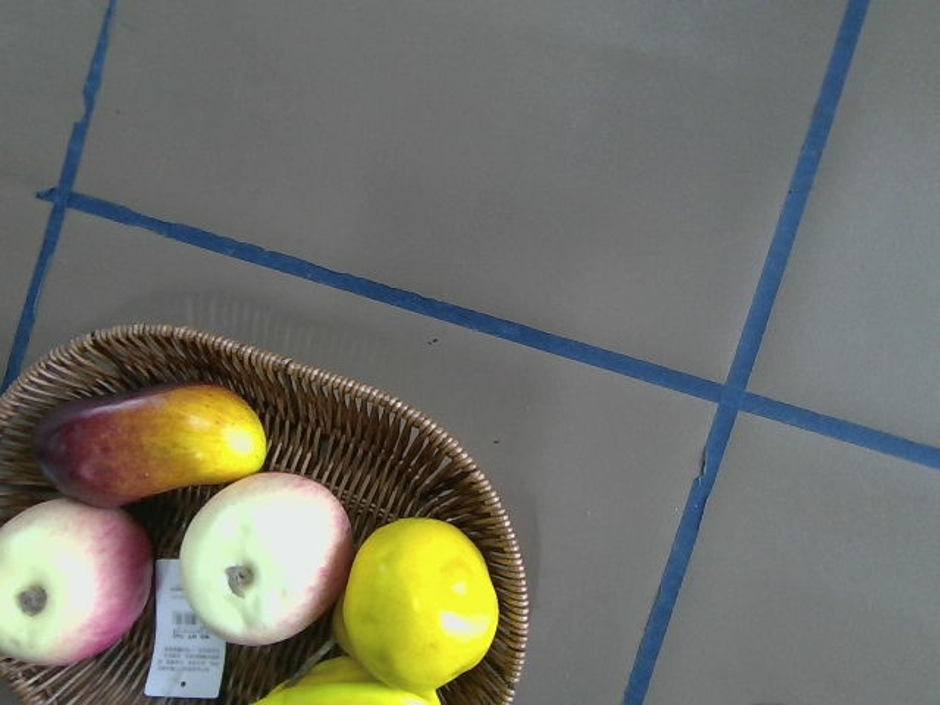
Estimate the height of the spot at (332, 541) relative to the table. Roughly 56mm
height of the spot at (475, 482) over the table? Roughly 45mm
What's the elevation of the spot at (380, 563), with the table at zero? Roughly 69mm
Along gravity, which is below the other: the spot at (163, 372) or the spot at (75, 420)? The spot at (163, 372)
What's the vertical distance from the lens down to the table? Roughly 365mm
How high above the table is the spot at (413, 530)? Roughly 54mm
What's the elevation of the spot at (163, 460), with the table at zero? Roughly 61mm
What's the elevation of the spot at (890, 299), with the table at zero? Roughly 0mm
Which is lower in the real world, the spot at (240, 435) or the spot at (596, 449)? The spot at (596, 449)
